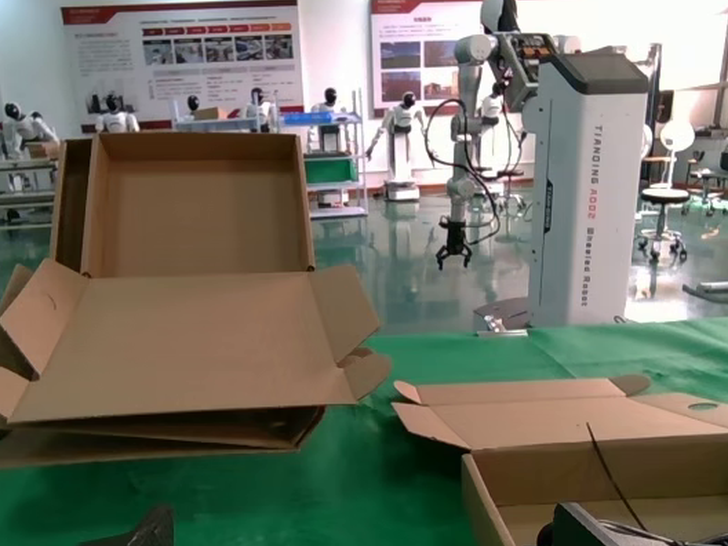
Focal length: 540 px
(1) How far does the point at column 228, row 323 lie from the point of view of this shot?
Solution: 0.516 m
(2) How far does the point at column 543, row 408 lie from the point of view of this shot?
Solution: 0.525 m
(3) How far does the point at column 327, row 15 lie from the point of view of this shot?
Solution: 5.823 m
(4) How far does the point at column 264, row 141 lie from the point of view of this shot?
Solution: 0.716 m
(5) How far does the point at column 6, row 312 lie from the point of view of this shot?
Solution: 0.412 m
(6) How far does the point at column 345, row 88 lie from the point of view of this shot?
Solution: 6.042 m
